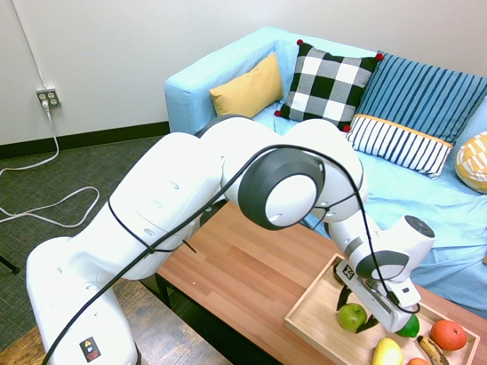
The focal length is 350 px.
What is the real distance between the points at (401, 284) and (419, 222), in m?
0.15
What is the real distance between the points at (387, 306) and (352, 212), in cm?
37.4
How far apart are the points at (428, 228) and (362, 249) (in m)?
0.14
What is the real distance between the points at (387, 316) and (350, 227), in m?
0.24
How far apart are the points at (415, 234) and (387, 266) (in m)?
0.09
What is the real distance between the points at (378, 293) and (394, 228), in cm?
19.1
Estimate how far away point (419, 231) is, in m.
0.69
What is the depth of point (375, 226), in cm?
73.2
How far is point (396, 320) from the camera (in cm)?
77.0
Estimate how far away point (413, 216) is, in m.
0.73
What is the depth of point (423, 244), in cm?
69.7
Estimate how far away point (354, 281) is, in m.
0.88
